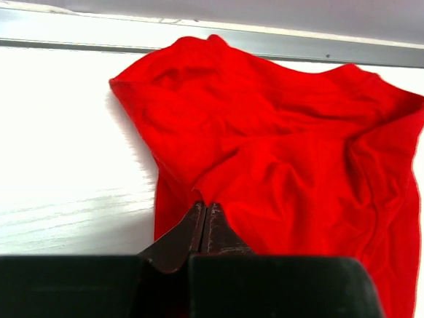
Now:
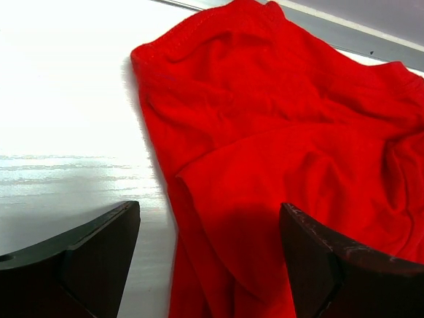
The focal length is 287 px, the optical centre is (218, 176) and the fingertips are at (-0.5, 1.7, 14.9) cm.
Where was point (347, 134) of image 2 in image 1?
[305, 140]
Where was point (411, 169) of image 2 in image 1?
[370, 164]
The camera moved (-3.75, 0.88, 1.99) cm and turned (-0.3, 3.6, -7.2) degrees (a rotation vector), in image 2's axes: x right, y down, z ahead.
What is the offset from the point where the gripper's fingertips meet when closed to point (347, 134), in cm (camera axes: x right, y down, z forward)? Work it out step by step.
Match in image 1: (305, 140)
Lens distortion: small
With the camera's turn undone = (305, 140) rotated by (0.3, -3.6, 7.2) degrees = (290, 149)
Parallax in x = 290 - 347 = -57 px
Pixels from centre = 290 - 218 = 72 px
Depth = (focal length × move right - pixels from centre × move ahead) / parallax = (287 × (-3.75) - 72 × 1.99) / (-57) = (-1076.25 - 143.28) / (-57) = -1219.53 / (-57) = 21.4 cm
Right of the camera ≈ 9.8 cm
Down from the camera ≈ -3.1 cm
Offset = (right, down, depth) - fingertips = (9.8, -3.1, 21.4) - (-0.5, 1.7, 14.9) = (10.3, -4.8, 6.5) cm
Between the fingers? no
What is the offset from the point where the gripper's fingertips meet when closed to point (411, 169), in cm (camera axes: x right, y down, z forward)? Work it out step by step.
Match in image 1: (370, 164)
Lens distortion: small
With the camera's turn undone = (370, 164) rotated by (0.3, -3.6, 7.2) degrees = (348, 180)
Parallax in x = 348 - 411 = -63 px
Pixels from centre = 348 - 218 = 130 px
Depth = (focal length × move right - pixels from centre × move ahead) / parallax = (287 × (-3.75) - 130 × 1.99) / (-63) = (-1076.25 - 258.7) / (-63) = -1334.95 / (-63) = 21.2 cm
Right of the camera ≈ 14.5 cm
Down from the camera ≈ -0.6 cm
Offset = (right, down, depth) - fingertips = (14.5, -0.6, 21.2) - (-0.5, 1.7, 14.9) = (15.0, -2.3, 6.3) cm
Between the fingers? no
